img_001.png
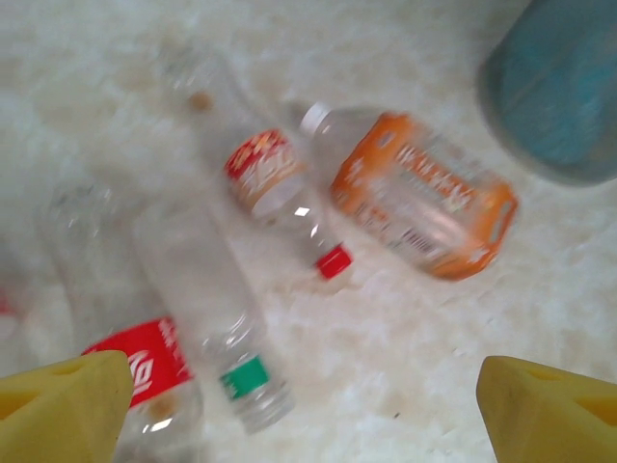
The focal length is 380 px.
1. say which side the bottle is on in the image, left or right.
right
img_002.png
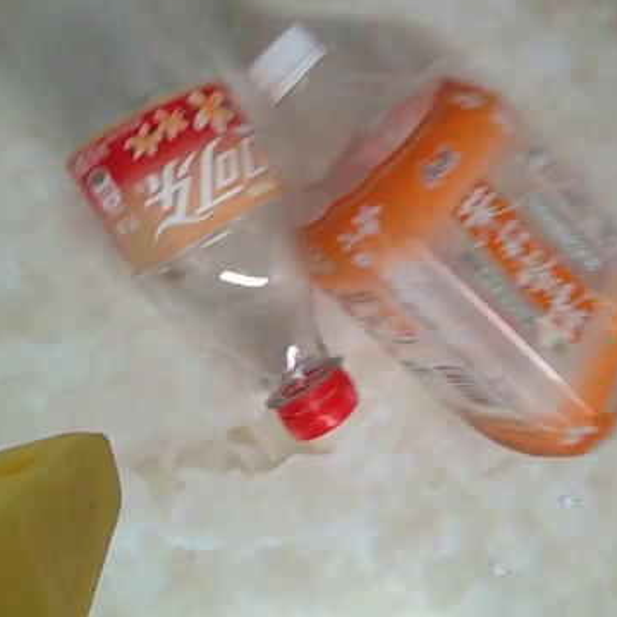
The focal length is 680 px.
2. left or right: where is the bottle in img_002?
left
